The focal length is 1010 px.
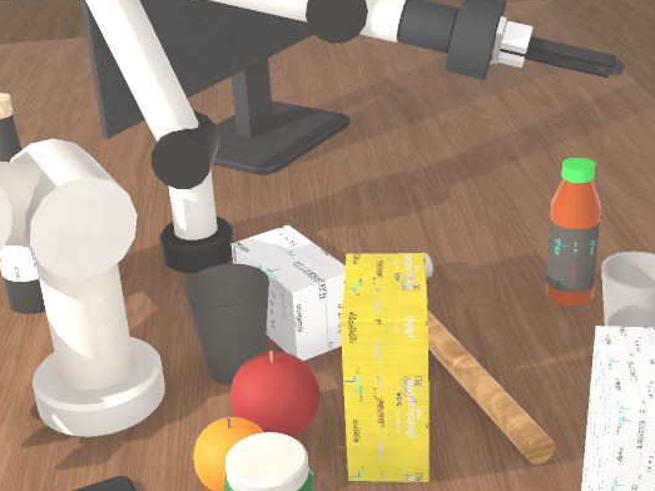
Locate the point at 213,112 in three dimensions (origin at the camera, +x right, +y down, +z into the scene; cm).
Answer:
(-17.6, -20.7, 155.7)

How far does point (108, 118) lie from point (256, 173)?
0.244m

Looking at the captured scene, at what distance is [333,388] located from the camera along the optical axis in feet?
3.019

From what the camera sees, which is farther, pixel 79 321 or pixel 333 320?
pixel 333 320

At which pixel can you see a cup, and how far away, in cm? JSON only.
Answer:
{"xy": [229, 323], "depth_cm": 88.9}

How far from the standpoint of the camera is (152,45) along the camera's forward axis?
102.0 cm

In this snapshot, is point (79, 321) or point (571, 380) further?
point (571, 380)

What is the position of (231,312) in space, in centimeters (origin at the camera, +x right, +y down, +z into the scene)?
(-8.4, 5.9, 88.2)

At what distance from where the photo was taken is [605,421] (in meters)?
0.652

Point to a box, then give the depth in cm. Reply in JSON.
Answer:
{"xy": [386, 366], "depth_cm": 75.6}

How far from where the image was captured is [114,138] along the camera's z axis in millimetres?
1483

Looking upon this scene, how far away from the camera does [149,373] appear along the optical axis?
2.928 feet

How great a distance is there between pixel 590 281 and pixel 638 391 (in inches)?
15.42

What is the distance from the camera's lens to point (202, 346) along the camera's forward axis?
0.923m

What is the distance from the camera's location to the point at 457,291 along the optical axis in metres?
1.059

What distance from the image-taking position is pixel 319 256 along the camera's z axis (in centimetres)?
97.8

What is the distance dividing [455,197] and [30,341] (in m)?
0.540

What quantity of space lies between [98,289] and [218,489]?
19.3cm
